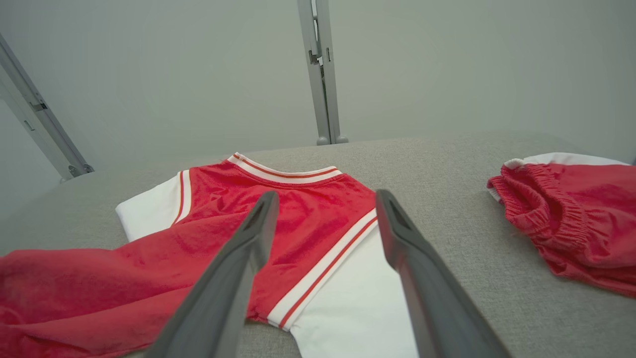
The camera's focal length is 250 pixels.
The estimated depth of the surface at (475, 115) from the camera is 72.9 centimetres.
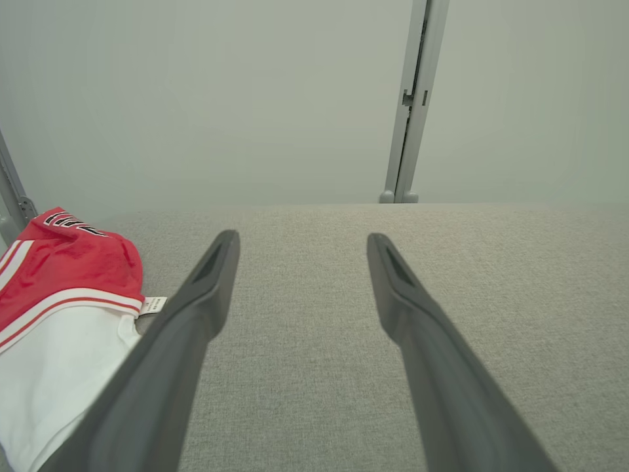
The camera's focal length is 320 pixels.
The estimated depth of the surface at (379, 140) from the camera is 81.7 centimetres.
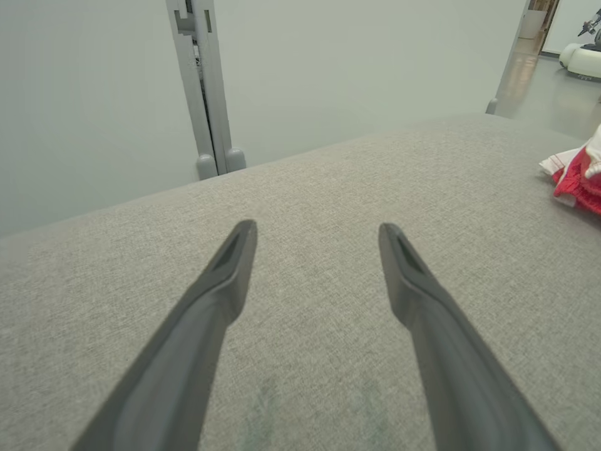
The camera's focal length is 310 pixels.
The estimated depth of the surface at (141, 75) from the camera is 51.7 centimetres.
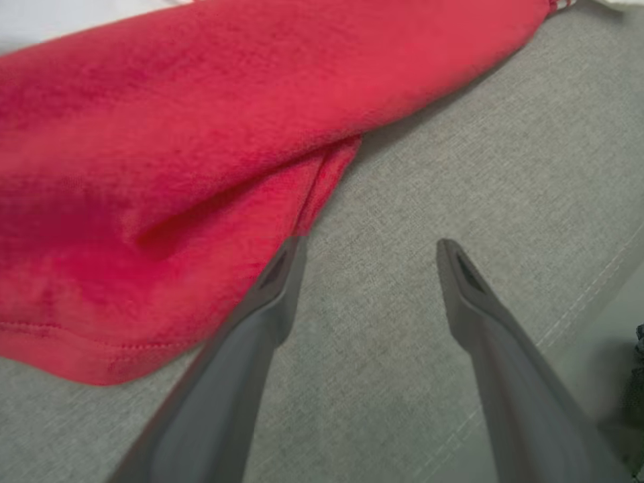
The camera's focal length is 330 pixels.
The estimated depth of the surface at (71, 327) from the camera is 12.0 centimetres.
